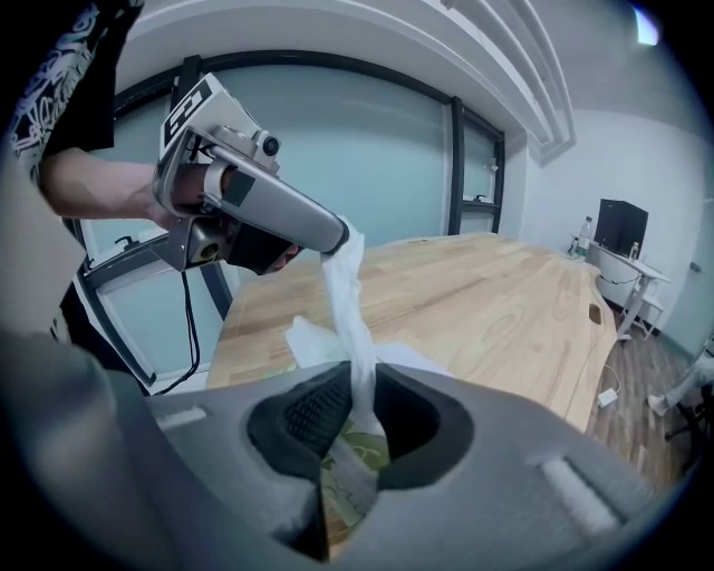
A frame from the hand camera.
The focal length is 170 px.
Need depth of pixel (444, 236) from the camera.
Answer: 81.9 centimetres
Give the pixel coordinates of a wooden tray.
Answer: no wooden tray in view
Tell me how far into the scene the wipe @ (353, 300) sits, measured from the camera.
Answer: 10.6 centimetres
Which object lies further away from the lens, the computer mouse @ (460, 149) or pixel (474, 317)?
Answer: not in frame
How far is pixel (507, 194) from where the picture was taken?
Answer: 142.5 centimetres
